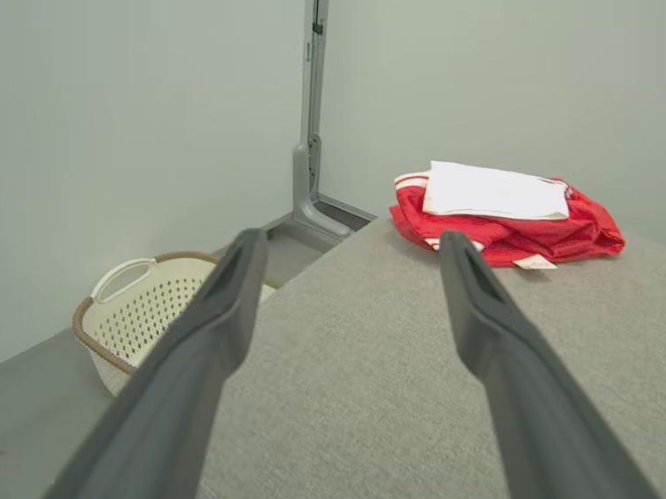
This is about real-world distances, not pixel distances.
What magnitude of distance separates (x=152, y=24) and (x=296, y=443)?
0.590m

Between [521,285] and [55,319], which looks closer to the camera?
[521,285]

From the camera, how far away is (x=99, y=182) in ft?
2.024

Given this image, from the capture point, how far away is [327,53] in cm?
96.9

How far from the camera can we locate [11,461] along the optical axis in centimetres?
58.0

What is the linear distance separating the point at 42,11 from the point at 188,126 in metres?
0.258

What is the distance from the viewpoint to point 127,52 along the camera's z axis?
57.8cm

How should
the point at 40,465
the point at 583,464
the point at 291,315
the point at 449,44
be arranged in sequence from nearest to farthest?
the point at 583,464, the point at 291,315, the point at 40,465, the point at 449,44

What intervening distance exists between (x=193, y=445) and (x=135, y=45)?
653 millimetres

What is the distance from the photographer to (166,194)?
28.36 inches

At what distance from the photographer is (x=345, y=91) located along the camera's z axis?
0.983 meters

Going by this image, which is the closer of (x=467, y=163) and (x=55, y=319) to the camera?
(x=55, y=319)

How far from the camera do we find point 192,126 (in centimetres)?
71.2

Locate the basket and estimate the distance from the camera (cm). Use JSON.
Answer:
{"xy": [143, 316], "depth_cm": 73.0}

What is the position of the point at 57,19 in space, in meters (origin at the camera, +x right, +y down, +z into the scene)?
(-0.328, -0.274, 0.495)

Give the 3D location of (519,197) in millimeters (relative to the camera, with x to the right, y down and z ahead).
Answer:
(180, -51, 414)

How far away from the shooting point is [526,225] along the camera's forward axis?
400 millimetres

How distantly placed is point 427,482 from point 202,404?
0.696 feet

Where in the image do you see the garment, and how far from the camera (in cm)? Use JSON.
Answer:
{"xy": [526, 227], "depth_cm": 40.0}
